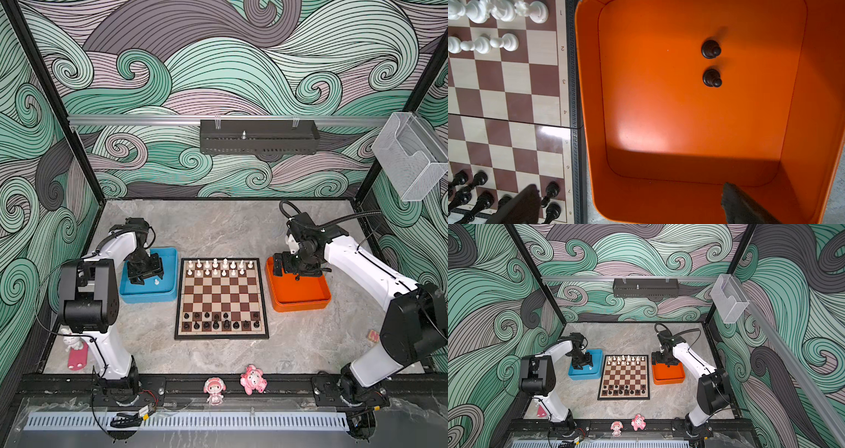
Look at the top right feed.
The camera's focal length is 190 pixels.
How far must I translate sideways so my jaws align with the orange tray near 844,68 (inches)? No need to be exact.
right 6
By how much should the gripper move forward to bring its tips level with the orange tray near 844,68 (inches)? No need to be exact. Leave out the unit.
2
